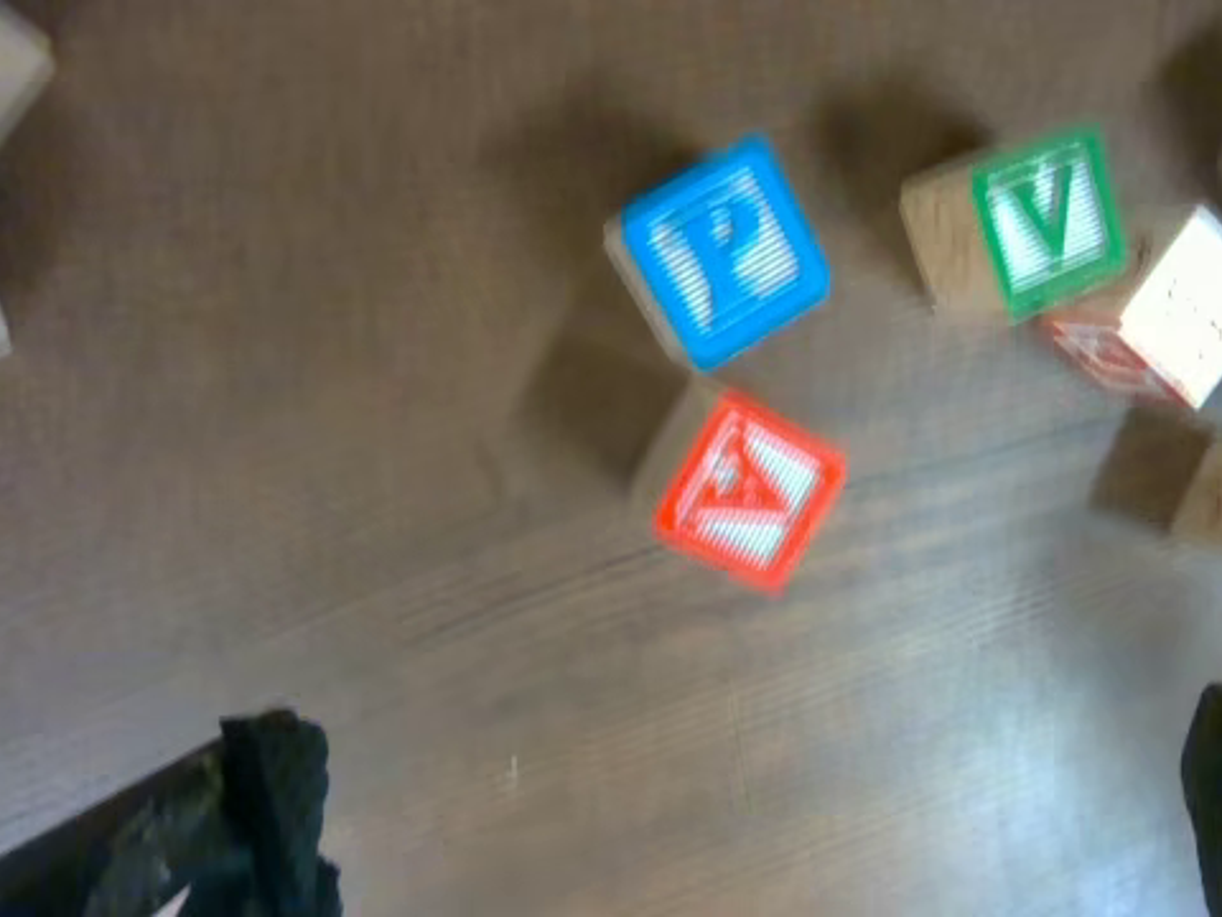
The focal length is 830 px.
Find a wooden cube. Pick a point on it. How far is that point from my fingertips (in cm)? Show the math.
Where the fingertips would meet: pixel (720, 752), depth ≈ 9.5 cm
Wooden cube: pixel (737, 487), depth ≈ 16.1 cm
Forward = object depth − fingertip depth = 16.1 − 9.5 = 6.6 cm
Right of the fingertips ≈ 0.3 cm
Down from the fingertips ≈ -2.8 cm
Straight-line distance = √(forward² + right² + down²) = √(6.6² + 0.3² + (-2.8)²) = 7.2 cm
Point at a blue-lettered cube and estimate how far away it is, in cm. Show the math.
Location: (714, 245)
Edge pixels: (640, 303), (800, 213)
Size in pixels = √((800 − 640)² + (303 − 213)²) = 184 px
Physical size ≈ 3.4 cm
Distance from the camera = focal length × physical size / size in pixels = 830 × 3.4 / 184 = 15.3 cm
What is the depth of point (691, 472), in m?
0.158
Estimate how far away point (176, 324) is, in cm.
16.0
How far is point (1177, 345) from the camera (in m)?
0.178
